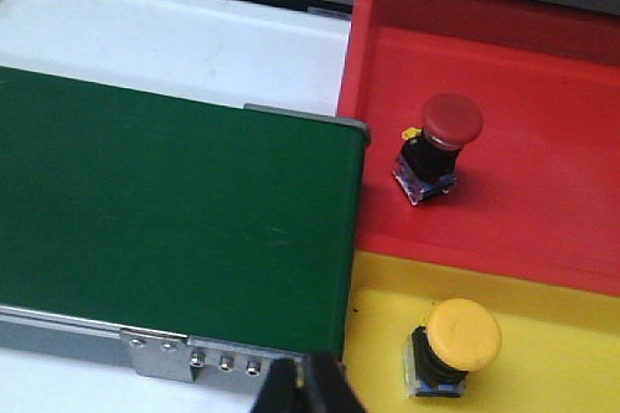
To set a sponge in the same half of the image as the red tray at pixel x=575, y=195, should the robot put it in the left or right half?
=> right
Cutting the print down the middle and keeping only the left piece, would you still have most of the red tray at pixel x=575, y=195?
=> no
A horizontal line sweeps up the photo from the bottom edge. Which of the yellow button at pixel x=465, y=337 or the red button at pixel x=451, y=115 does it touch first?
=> the yellow button
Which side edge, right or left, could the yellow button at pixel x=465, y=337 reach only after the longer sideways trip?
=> left
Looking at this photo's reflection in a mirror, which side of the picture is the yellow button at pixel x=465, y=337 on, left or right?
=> left
